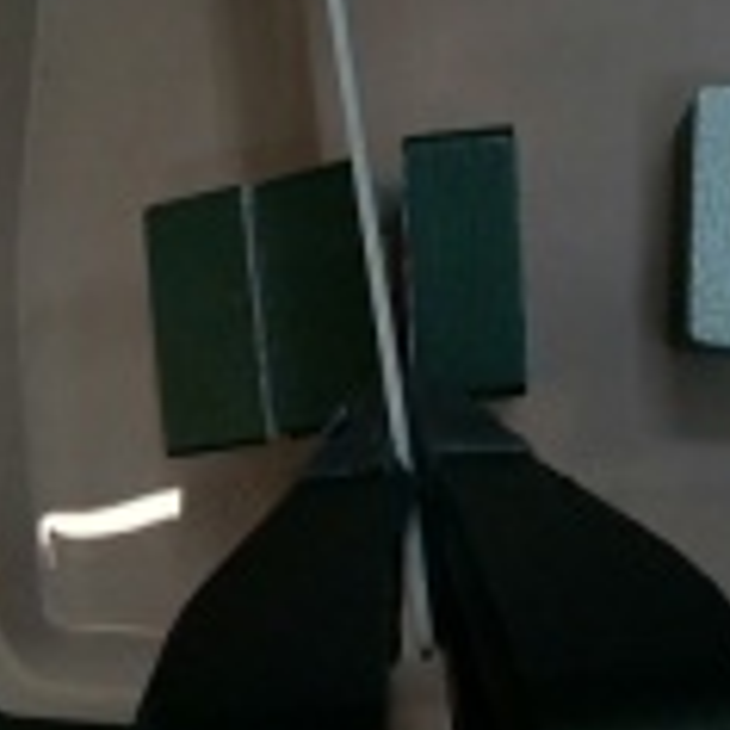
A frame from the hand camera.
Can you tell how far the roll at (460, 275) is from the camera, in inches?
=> 6.9
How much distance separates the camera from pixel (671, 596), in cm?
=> 8.5
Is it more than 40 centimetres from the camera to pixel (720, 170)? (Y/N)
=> N
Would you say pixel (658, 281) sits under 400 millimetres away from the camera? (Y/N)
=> Y
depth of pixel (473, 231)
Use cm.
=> 17.5
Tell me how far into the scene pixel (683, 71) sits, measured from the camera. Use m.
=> 0.204
